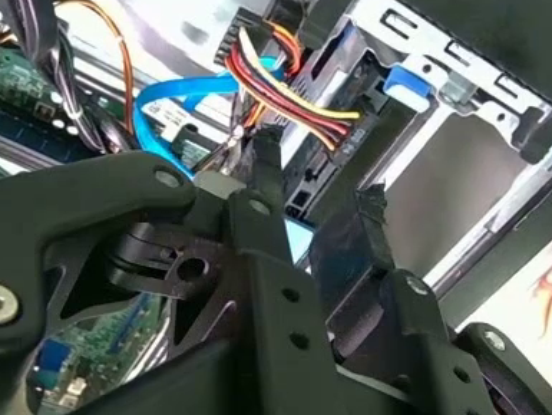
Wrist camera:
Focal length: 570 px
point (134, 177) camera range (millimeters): 103
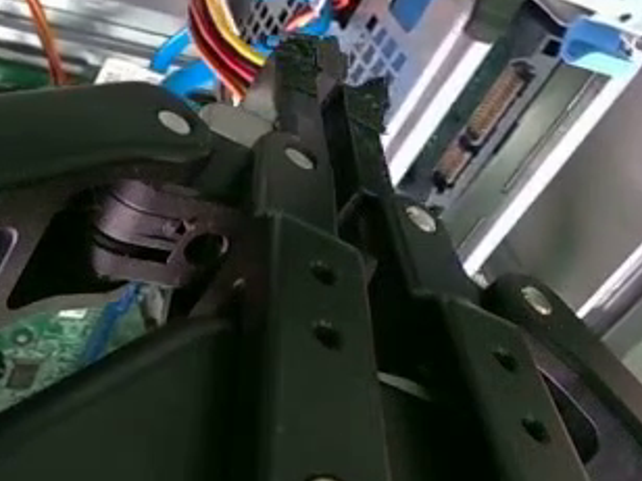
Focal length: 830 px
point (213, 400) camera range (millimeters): 79
